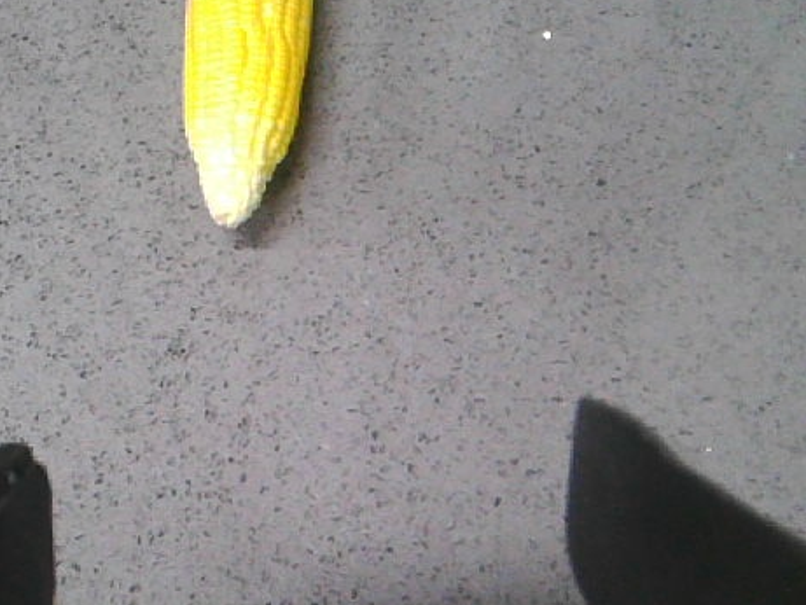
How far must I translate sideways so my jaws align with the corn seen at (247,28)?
Estimate: 2.3cm to the left.
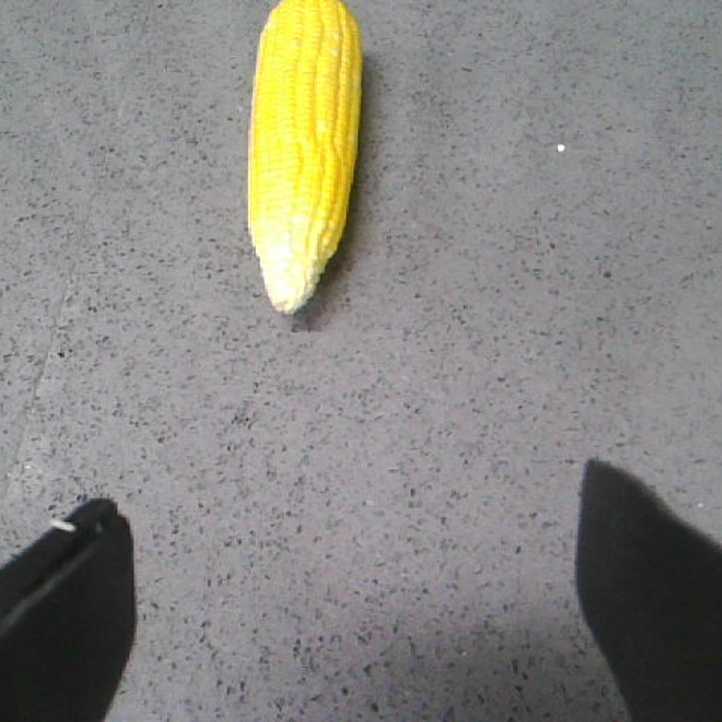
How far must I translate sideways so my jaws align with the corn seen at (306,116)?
Estimate: 2.2cm to the left.
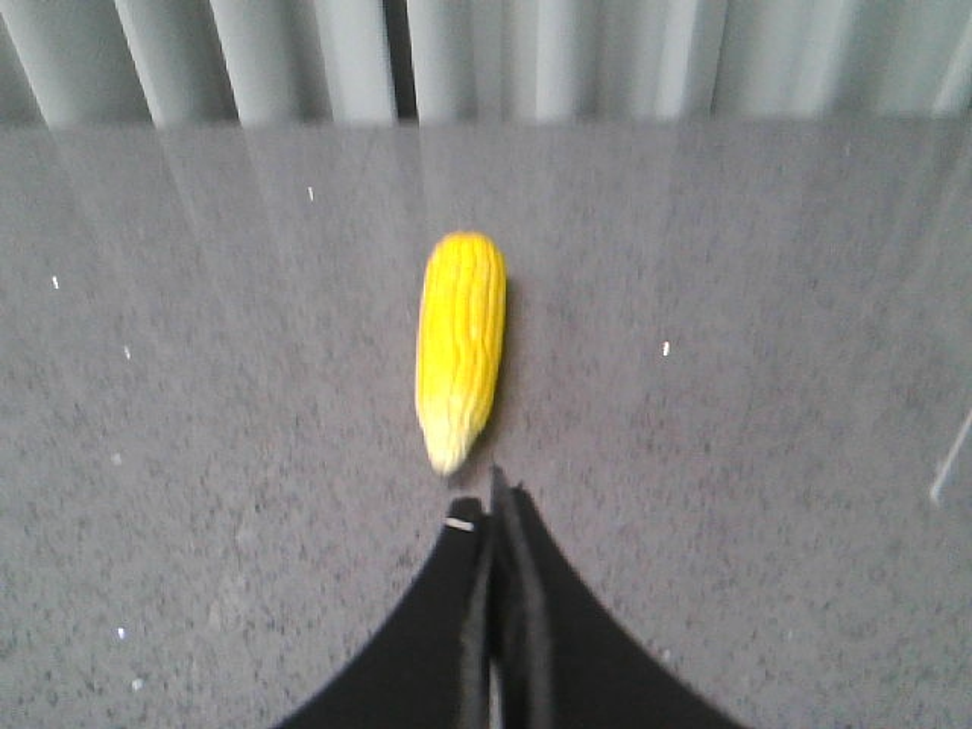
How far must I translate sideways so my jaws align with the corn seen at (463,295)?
Estimate: 1.5cm to the left.
